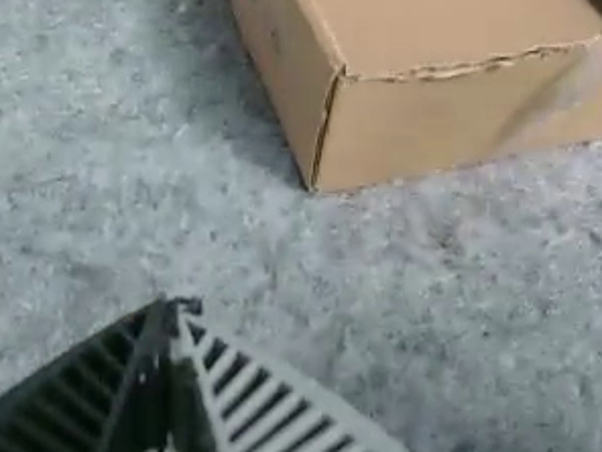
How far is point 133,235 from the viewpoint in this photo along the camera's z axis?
0.250 m

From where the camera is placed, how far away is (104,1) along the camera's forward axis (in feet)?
0.992

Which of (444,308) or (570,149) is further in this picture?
(570,149)

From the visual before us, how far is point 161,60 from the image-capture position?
289mm

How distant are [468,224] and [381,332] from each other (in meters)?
0.045

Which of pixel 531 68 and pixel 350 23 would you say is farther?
pixel 350 23

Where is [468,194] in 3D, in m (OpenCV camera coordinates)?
(0.048, -0.009, 0.271)

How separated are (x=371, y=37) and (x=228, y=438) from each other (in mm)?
217

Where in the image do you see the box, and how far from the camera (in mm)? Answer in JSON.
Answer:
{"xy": [529, 102], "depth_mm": 257}

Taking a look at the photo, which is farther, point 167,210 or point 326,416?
point 167,210

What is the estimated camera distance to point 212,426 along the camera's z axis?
107 mm

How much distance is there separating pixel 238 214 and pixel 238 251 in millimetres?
12

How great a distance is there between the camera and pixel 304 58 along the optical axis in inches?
9.62

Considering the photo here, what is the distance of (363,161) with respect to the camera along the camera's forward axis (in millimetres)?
256

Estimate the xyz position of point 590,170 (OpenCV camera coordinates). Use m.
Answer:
(0.086, -0.017, 0.281)

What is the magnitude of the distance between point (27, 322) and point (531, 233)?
0.141 m

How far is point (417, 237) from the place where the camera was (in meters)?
0.260

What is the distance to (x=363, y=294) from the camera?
247 mm
